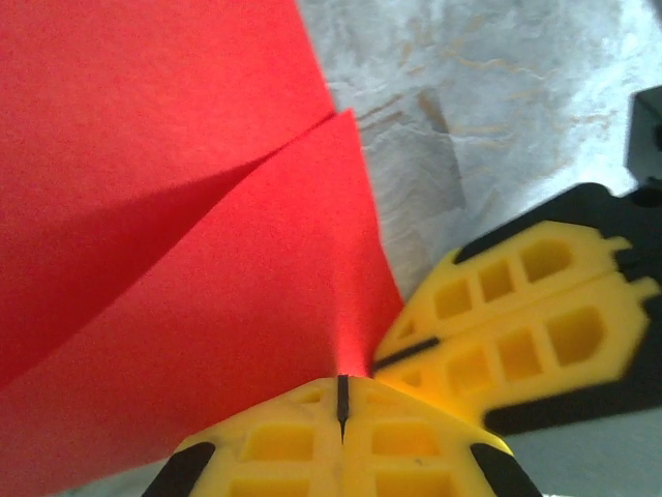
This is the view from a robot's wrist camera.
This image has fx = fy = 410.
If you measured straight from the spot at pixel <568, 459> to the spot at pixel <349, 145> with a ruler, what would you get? 7.5 centimetres
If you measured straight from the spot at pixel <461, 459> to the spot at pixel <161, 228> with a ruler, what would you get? 5.6 centimetres
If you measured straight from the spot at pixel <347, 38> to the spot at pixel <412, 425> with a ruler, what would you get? 7.1 centimetres
